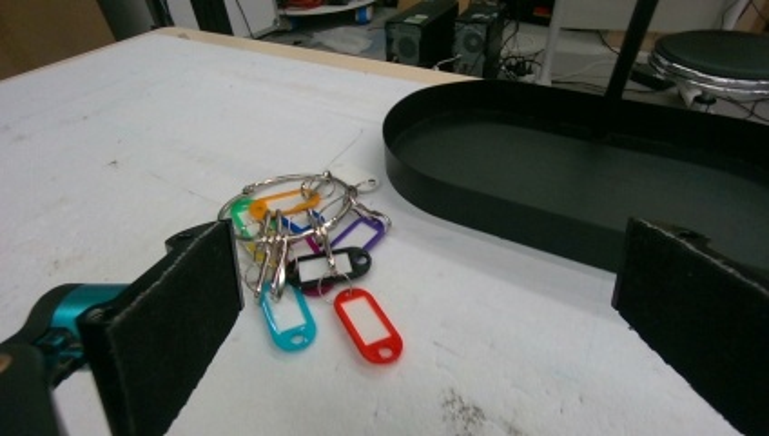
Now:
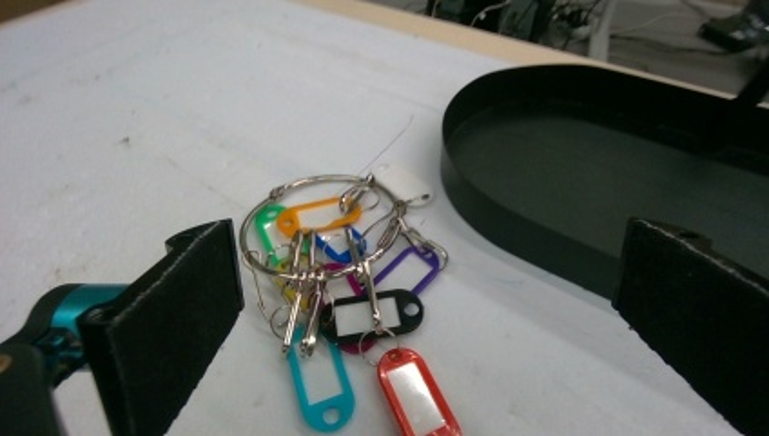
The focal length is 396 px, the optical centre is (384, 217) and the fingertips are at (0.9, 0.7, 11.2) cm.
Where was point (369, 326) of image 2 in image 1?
[326, 274]
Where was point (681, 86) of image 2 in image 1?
[569, 89]
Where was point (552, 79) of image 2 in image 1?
[471, 93]
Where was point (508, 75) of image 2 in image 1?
[435, 91]
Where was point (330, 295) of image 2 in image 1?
[294, 254]
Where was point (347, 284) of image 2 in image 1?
[307, 245]
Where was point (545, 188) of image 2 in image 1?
[471, 172]
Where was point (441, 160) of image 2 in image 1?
[386, 158]
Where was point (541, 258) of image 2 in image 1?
[465, 217]
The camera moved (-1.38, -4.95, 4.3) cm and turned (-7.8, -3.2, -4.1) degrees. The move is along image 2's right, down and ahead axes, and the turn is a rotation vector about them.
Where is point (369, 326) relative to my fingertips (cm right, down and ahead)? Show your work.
In image 1: (326, 274)
Lens distortion: small
Corrected for the turn = (326, 274) rotated by (7.8, 3.2, 4.1) degrees = (347, 216)
Parallax in y = 216 - 326 = -110 px
Pixels from centre = 216 - 217 = -1 px
Depth = (focal length · move down - pixels from centre · move ahead) / parallax = (396 · (-4.95) - (-1) · 4.3) / (-110) = (-1960.2 - (-4.3)) / (-110) = -1955.9 / (-110) = 17.8 cm
Right of the camera = (x - centre x) · depth / focal length = (369 - 384) · 17.8 / 396 = -0.7 cm
Down from the camera = (y - centre y) · depth / focal length = (326 - 217) · 17.8 / 396 = 4.9 cm
Offset = (right, down, depth) - fingertips = (-0.7, 4.9, 17.8) - (0.9, 0.7, 11.2) = (-1.6, 4.2, 6.6) cm
Between the fingers? no
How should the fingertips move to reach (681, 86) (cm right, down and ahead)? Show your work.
In image 1: (569, 89)
Lens distortion: small
Corrected for the turn = (569, 89) rotated by (7.8, 3.2, 4.1) degrees = (619, 37)
Parallax in x = 619 - 681 = -62 px
Pixels from centre = 619 - 384 = 235 px
Depth = (focal length · move right - pixels from centre · move ahead) / parallax = (396 · (-1.38) - 235 · 4.3) / (-62) = (-546.48 - 1010.5) / (-62) = -1556.98 / (-62) = 25.1 cm
Right of the camera ≈ 19.0 cm
Down from the camera ≈ -8.4 cm
Offset = (right, down, depth) - fingertips = (19.0, -8.4, 25.1) - (0.9, 0.7, 11.2) = (18.1, -9.1, 13.9) cm
Between the fingers? no
